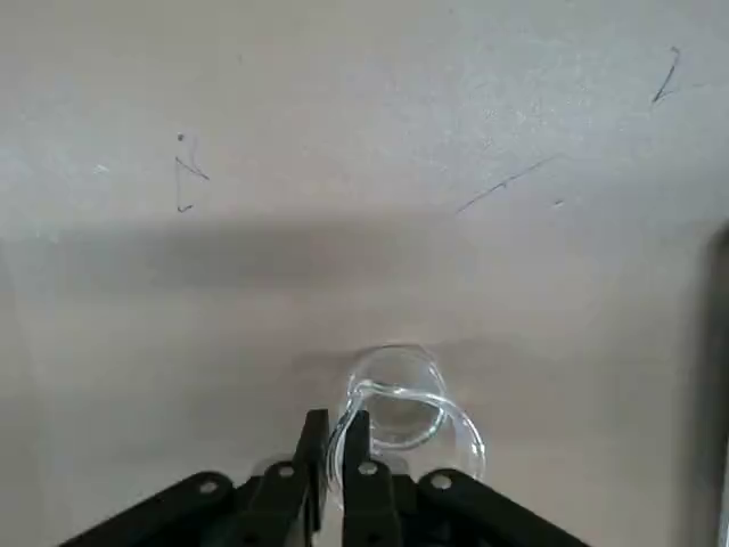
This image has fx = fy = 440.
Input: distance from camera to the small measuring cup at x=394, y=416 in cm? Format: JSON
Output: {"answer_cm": 19.8}
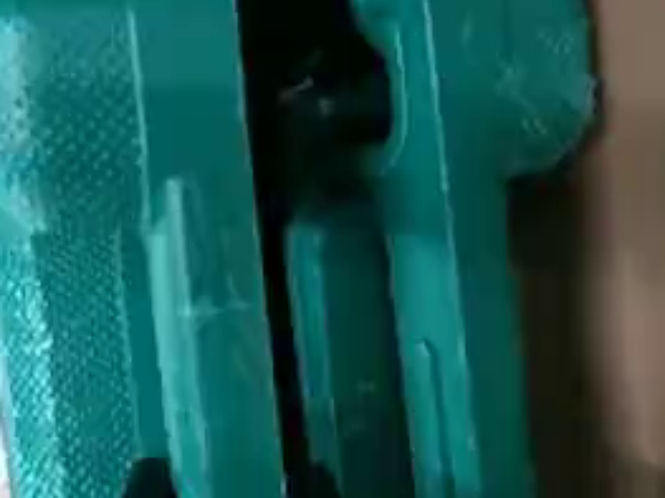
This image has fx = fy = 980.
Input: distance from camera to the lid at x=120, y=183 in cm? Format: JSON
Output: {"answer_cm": 13.5}
